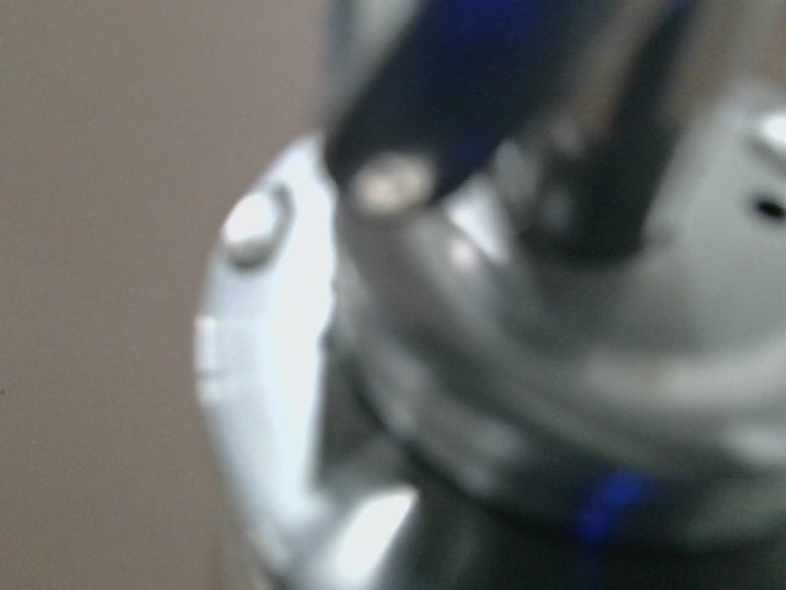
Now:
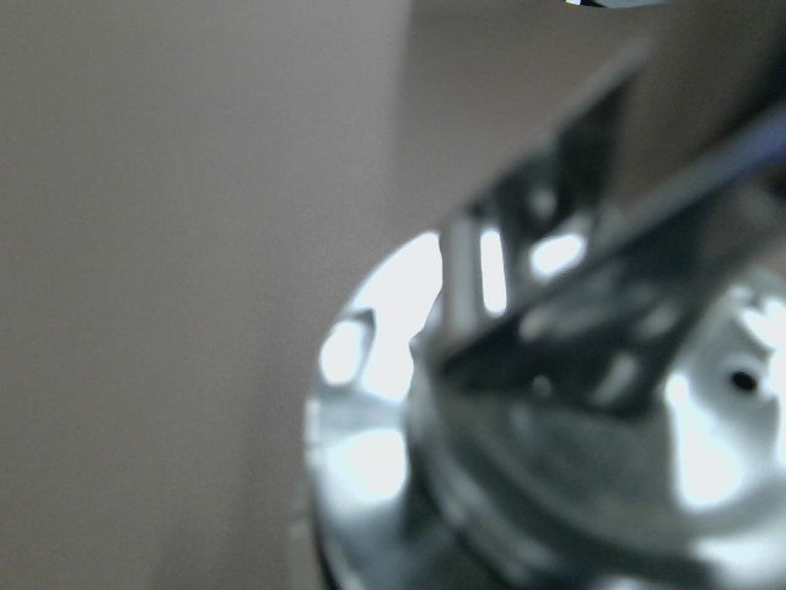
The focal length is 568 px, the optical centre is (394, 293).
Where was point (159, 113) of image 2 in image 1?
[213, 121]
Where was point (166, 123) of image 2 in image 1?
[220, 131]
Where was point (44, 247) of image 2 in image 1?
[120, 258]
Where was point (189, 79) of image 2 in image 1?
[239, 85]
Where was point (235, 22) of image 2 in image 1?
[279, 23]
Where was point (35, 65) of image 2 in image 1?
[97, 80]
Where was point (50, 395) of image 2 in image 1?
[137, 395]
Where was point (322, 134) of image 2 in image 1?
hidden
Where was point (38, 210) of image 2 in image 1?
[112, 223]
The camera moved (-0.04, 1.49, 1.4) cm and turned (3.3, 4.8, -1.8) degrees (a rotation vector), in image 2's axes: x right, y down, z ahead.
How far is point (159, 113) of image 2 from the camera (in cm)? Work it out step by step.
Same point in image 1: (213, 121)
Lens distortion: small
Without the rotation = (213, 121) rotated by (-3.3, -4.8, 1.8) degrees = (168, 145)
Parallax in y = 145 − 113 = 32 px
Pixels from centre = 145 − 293 = -148 px
Depth = (focal length × move down − pixels from centre × move ahead) / parallax = (568 × 1.49 − (-148) × 1.4) / 32 = (846.32 − (-207.2)) / 32 = 1053.52 / 32 = 32.9 cm
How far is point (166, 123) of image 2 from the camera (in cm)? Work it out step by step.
Same point in image 1: (220, 131)
Lens distortion: small
Without the rotation = (220, 131) rotated by (-3.3, -4.8, 1.8) degrees = (174, 155)
Parallax in y = 155 − 123 = 32 px
Pixels from centre = 155 − 293 = -138 px
Depth = (focal length × move down − pixels from centre × move ahead) / parallax = (568 × 1.49 − (-138) × 1.4) / 32 = (846.32 − (-193.2)) / 32 = 1039.52 / 32 = 32.5 cm
